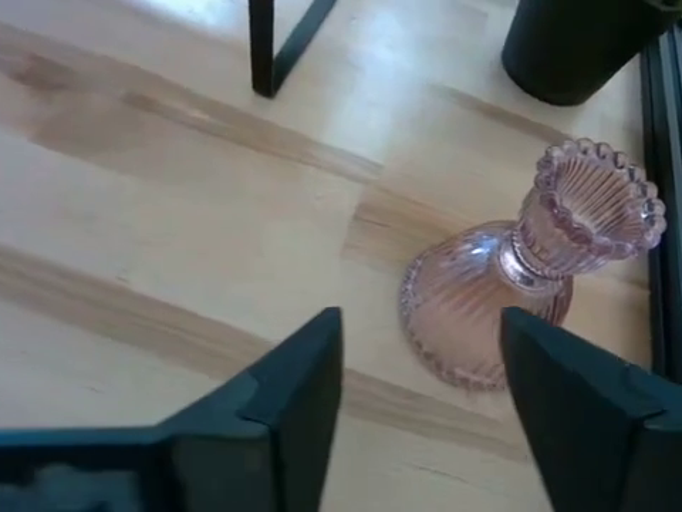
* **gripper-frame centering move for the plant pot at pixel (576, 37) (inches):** 3.6 to the right / 3.1 up
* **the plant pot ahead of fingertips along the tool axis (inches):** 7.0
